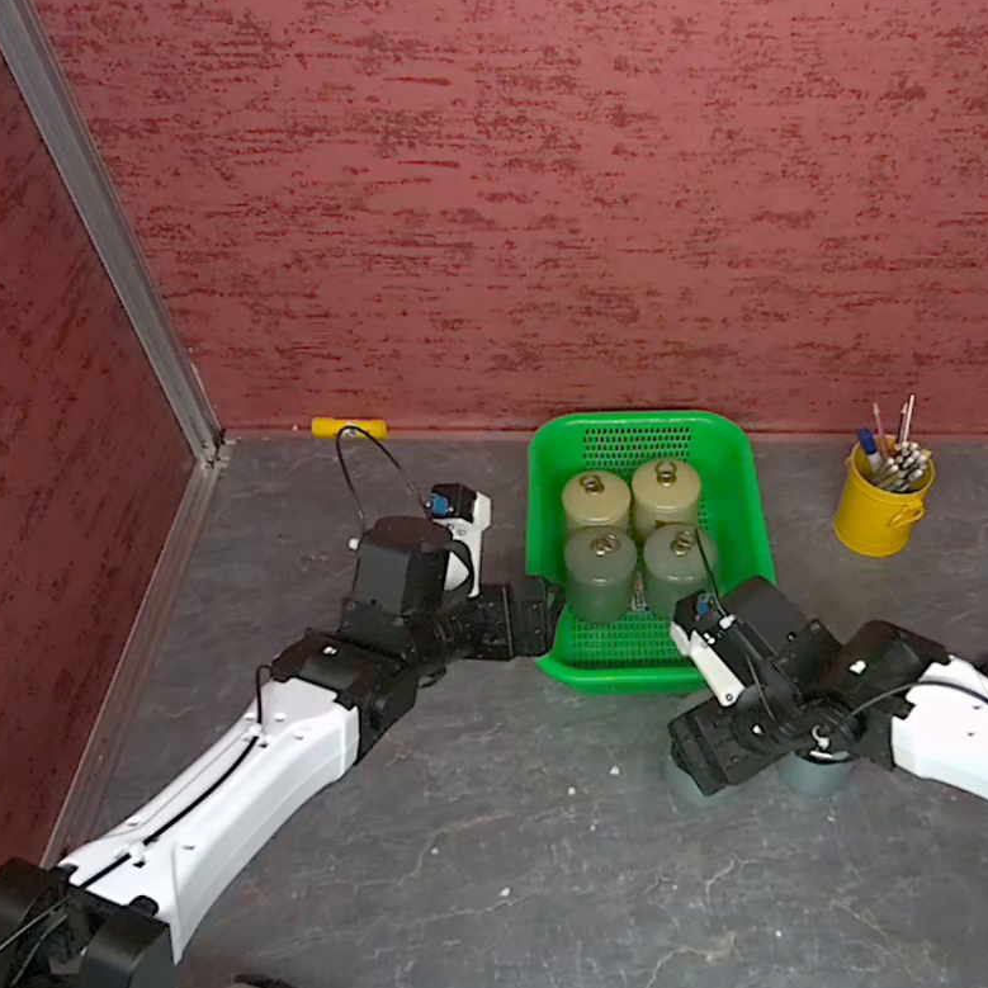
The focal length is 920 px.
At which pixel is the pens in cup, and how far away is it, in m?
(899, 464), 0.976 m
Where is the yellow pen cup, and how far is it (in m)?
(870, 518), 1.061 m
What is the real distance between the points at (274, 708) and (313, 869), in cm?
38.7
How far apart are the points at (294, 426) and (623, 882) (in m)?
0.760
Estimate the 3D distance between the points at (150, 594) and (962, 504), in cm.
102.5
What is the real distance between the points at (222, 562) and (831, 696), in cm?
81.8
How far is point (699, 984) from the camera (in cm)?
81.1
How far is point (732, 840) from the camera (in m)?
0.894
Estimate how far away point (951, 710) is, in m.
0.534
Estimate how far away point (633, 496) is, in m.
1.063
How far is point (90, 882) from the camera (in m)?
0.439
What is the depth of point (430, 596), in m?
0.668
